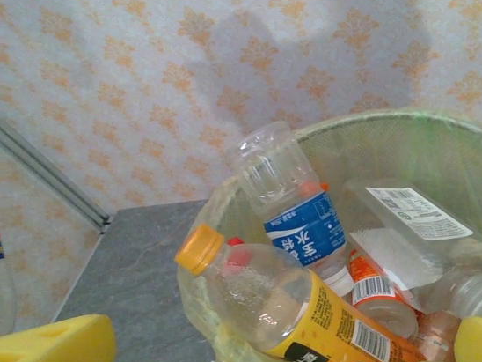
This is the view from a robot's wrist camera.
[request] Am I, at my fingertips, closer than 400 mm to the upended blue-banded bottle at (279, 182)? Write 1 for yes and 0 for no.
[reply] 1
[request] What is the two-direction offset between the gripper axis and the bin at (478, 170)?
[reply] Right: 168 mm; down: 32 mm.
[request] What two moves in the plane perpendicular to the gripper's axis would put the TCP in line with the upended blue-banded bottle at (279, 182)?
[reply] Left: 5 mm; down: 37 mm.
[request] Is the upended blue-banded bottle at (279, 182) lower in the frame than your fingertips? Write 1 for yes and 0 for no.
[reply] 0.
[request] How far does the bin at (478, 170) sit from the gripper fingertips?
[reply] Around 270 mm.
